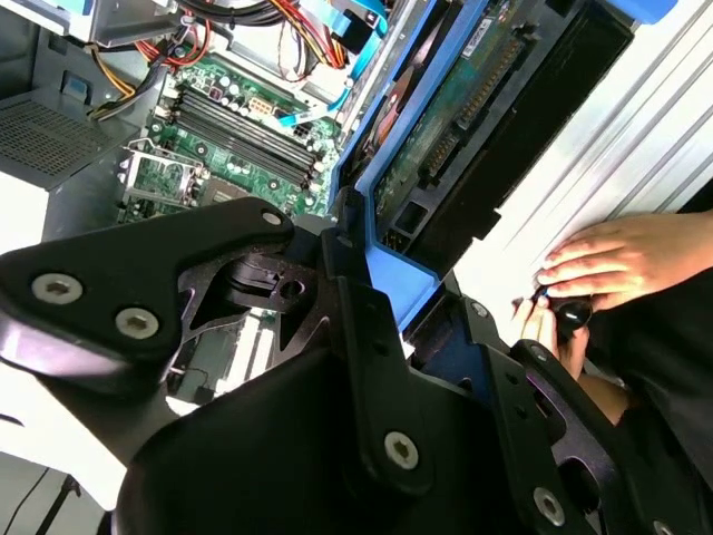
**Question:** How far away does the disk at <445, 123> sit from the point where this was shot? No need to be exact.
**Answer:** 123 millimetres from the camera.

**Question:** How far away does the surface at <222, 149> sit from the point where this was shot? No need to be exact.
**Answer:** 419 millimetres from the camera.

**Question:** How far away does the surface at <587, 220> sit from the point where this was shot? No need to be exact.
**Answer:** 479 millimetres from the camera.

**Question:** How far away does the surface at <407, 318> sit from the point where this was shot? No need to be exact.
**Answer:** 136 millimetres from the camera.

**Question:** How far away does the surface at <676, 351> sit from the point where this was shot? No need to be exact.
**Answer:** 521 millimetres from the camera.

